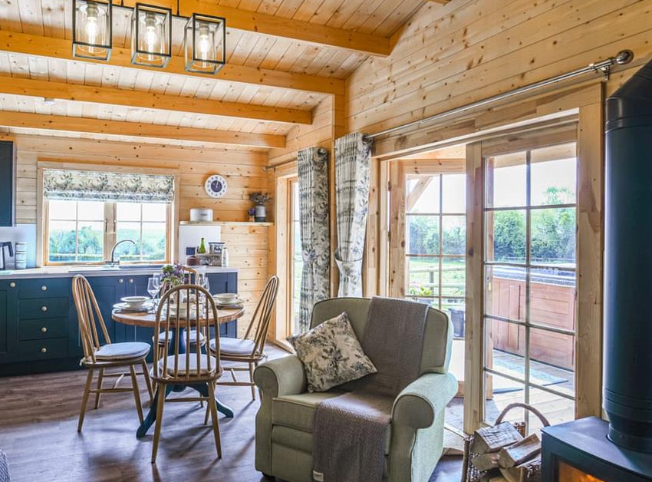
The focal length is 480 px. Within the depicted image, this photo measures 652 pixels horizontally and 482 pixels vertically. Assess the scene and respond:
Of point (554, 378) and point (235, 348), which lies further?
point (235, 348)

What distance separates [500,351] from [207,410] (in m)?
2.13

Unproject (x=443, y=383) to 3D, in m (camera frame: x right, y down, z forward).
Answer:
(0.61, 0.74, 2.54)

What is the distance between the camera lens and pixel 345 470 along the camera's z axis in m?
2.36

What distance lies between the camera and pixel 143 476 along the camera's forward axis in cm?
267

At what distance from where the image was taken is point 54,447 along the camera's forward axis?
2.99 m

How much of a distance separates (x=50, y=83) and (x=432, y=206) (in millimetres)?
3340

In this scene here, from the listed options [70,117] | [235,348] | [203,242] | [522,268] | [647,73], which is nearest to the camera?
[647,73]

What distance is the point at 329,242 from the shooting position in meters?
4.42

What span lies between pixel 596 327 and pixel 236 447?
219cm

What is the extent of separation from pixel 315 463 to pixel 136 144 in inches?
174

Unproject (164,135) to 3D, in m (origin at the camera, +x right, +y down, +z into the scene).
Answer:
(-1.75, -1.14, 5.19)

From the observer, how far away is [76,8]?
2112 mm

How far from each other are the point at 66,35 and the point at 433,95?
2590 millimetres

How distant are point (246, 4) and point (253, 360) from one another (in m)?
2.51

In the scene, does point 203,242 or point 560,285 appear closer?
point 560,285

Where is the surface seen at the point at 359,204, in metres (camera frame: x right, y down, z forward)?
(0.26, -0.29, 3.92)

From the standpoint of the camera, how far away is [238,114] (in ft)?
15.4

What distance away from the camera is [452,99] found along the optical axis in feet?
10.4

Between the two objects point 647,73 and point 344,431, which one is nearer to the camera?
point 647,73

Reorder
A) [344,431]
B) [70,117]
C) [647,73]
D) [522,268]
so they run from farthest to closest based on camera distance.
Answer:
[70,117], [522,268], [344,431], [647,73]

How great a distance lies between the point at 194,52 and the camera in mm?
2327

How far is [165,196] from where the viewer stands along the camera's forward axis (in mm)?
5710
